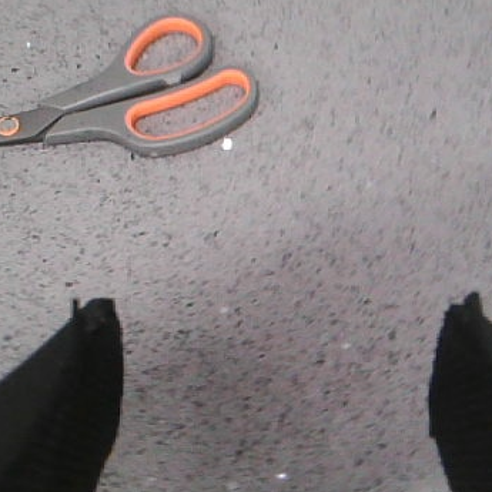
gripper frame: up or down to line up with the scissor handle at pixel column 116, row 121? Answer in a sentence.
In gripper coordinates, the vertical direction toward the scissor handle at pixel column 116, row 121 is down.
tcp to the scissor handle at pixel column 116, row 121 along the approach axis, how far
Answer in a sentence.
The axial distance from the jaws to the scissor handle at pixel column 116, row 121 is 22.5 centimetres.
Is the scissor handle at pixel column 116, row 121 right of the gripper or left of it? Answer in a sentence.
To center on the scissor handle at pixel column 116, row 121, the arm must translate left.
